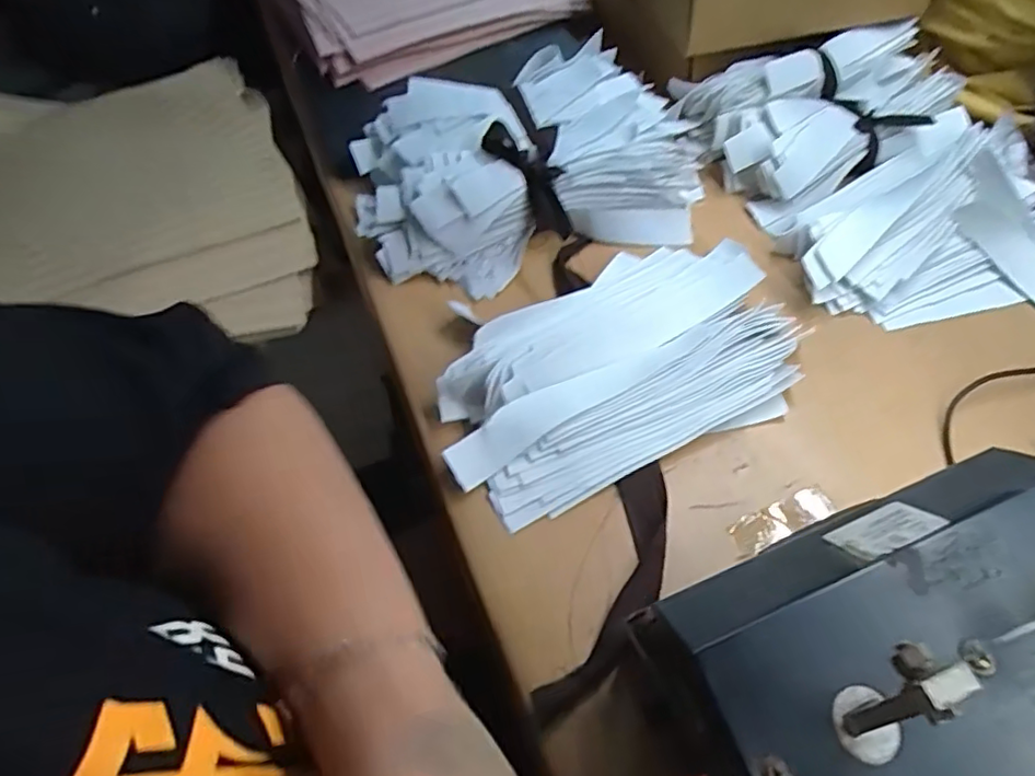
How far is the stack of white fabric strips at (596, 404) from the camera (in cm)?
45.4
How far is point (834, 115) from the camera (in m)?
0.577
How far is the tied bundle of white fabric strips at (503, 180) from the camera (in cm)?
56.2
